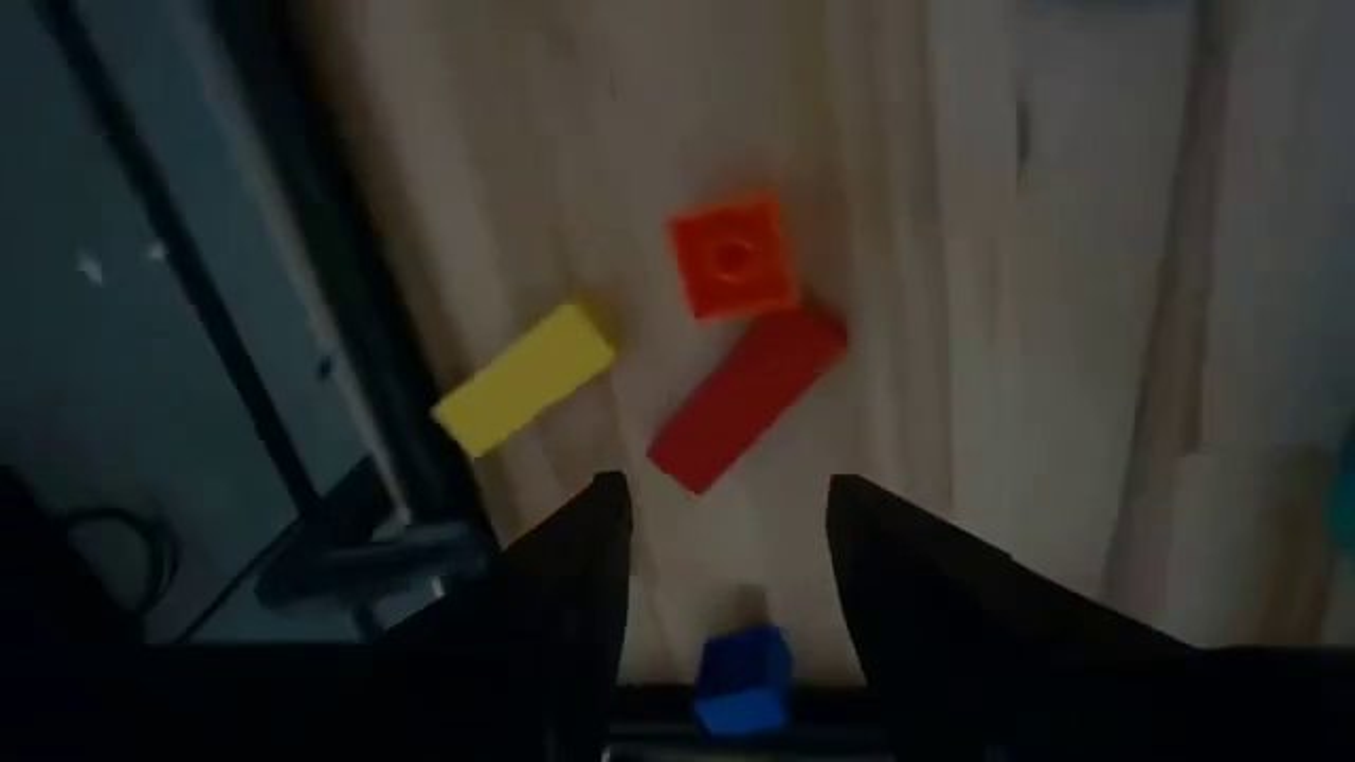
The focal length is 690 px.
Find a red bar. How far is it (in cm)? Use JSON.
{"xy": [746, 396], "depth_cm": 21.5}
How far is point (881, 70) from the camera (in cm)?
18.1
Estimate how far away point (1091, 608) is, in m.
0.06
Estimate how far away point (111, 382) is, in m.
1.49
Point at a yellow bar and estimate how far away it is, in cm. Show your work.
Position in the image: (526, 379)
Edge pixels: (506, 350), (549, 405)
Size in pixels = √((549 − 506)² + (405 − 350)²) = 70 px
Real size ≈ 2.3 cm
Distance from the camera = focal length × real size / size in pixels = 690 × 2.3 / 70 = 22.7 cm
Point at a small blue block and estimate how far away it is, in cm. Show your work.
Position in the image: (739, 676)
Edge pixels: (697, 681), (790, 681)
Size in pixels = 790 − 697 = 93 px
Real size ≈ 3.6 cm
Distance from the camera = focal length × real size / size in pixels = 690 × 3.6 / 93 = 26.7 cm
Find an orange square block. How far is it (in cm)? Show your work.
Position in the image: (733, 252)
Edge pixels: (719, 203), (748, 315)
Size in pixels = √((748 − 719)² + (315 − 203)²) = 116 px
Real size ≈ 3.2 cm
Distance from the camera = focal length × real size / size in pixels = 690 × 3.2 / 116 = 19.0 cm
